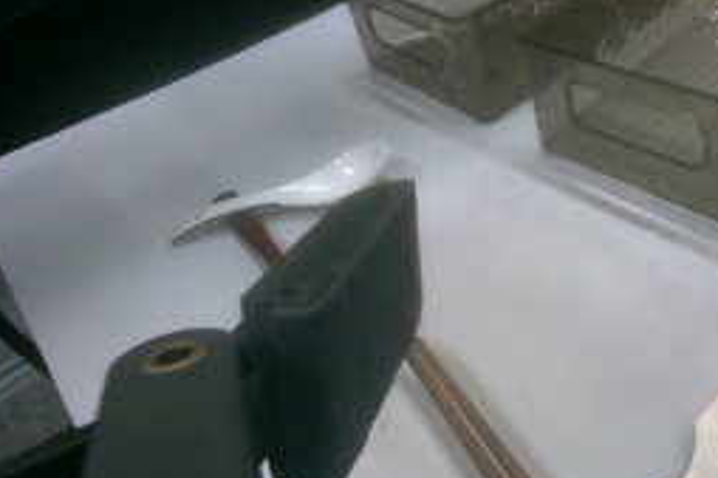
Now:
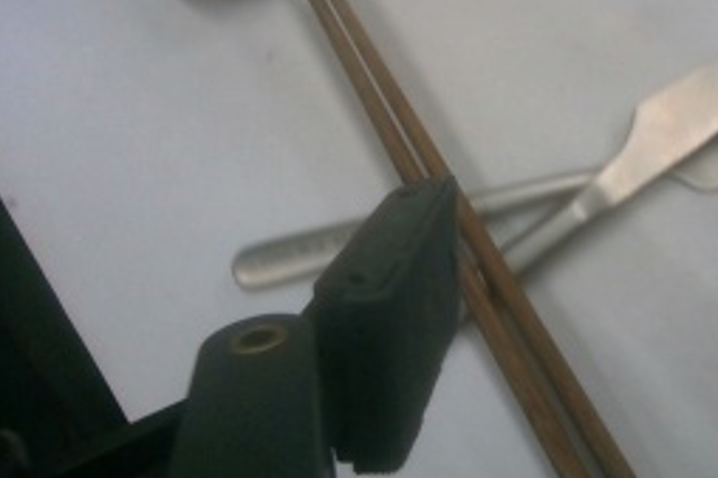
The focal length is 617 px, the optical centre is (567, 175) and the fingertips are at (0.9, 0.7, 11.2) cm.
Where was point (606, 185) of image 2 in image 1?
out of view
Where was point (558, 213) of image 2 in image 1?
out of view
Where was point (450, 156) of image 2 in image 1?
out of view
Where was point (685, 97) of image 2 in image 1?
out of view
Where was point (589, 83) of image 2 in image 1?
[649, 406]
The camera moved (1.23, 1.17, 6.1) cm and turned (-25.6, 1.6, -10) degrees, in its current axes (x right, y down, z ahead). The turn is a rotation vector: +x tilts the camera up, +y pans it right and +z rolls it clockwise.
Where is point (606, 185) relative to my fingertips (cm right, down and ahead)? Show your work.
Same point in image 1: out of view, so can't triangulate
Estimated depth ≈ 18.1 cm
Right of the camera = (x - centre x) × depth / focal length = (606 - 567) × 18.1 / 617 = 1.1 cm
Down from the camera = (y - centre y) × depth / focal length = (185 - 175) × 18.1 / 617 = 0.3 cm
From the fingertips = (right, down, depth) - fingertips = (1.1, 0.3, 18.1) - (0.9, 0.7, 11.2) = (0.2, -0.4, 6.9) cm
Would the fingertips close on that exact spot? no
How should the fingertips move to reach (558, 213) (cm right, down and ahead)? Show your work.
Same point in image 1: out of view, so can't triangulate
Estimated depth ≈ 17.7 cm
Right of the camera = (x - centre x) × depth / focal length = (558 - 567) × 17.7 / 617 = -0.3 cm
Down from the camera = (y - centre y) × depth / focal length = (213 - 175) × 17.7 / 617 = 1.1 cm
From the fingertips = (right, down, depth) - fingertips = (-0.3, 1.1, 17.7) - (0.9, 0.7, 11.2) = (-1.2, 0.4, 6.5) cm
Would the fingertips close on that exact spot? no
